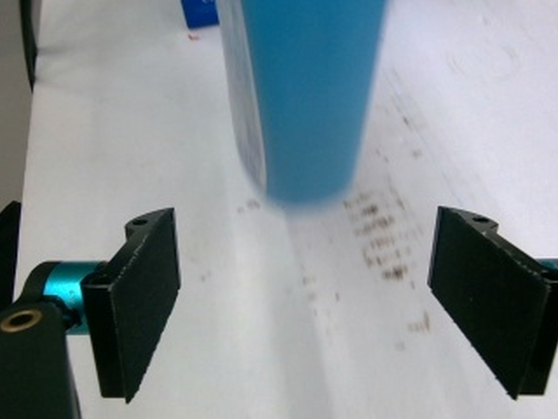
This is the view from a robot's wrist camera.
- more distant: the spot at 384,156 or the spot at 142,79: spot at 142,79
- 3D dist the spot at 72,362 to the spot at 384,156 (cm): 24.4
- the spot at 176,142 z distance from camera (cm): 29.0
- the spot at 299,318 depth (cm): 22.6
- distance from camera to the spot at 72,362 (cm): 21.4
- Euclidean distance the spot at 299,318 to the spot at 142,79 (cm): 24.1
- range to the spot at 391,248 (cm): 24.6
